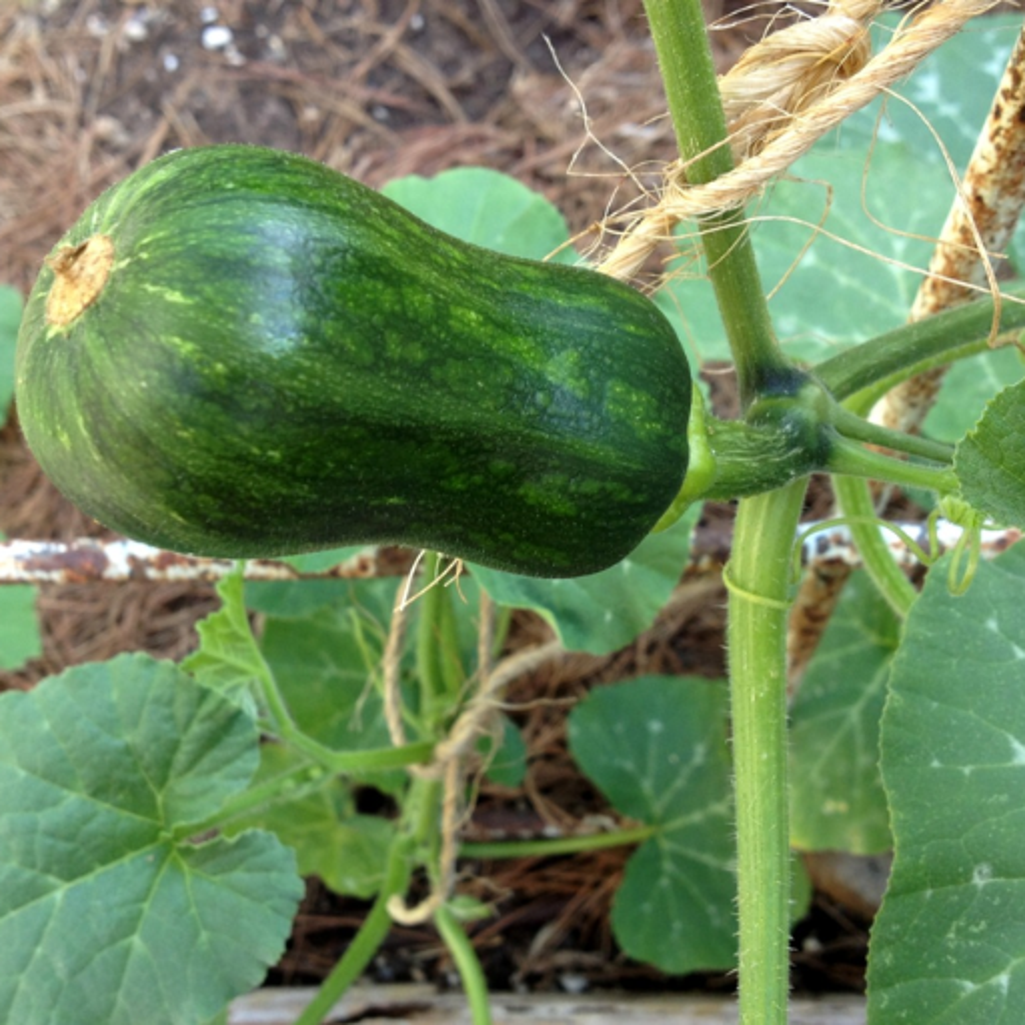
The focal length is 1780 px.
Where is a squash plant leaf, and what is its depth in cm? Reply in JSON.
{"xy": [675, 799], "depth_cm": 66.5}
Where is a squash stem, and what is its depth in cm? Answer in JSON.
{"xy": [557, 843], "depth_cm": 65.6}
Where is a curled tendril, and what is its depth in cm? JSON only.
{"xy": [871, 521], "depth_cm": 43.2}
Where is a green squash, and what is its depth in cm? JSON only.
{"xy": [341, 375], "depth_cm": 36.6}
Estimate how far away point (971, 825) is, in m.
0.43
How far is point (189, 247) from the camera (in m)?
0.36
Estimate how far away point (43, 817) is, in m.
0.48
